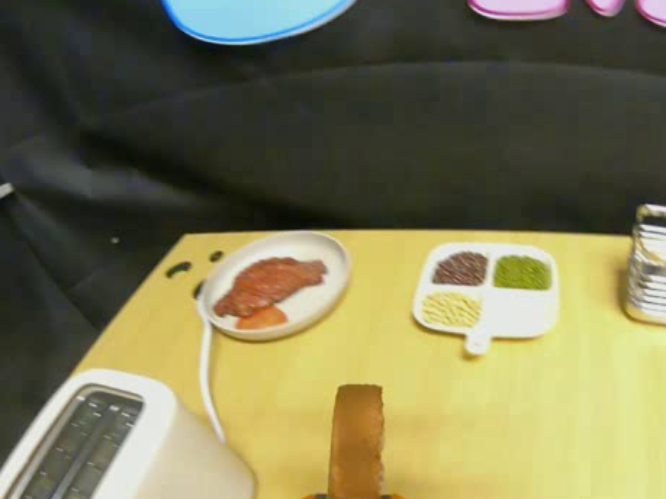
At which pixel can you see the toaster, and how far away, in inches?
Answer:
column 100, row 495, 8.5 inches
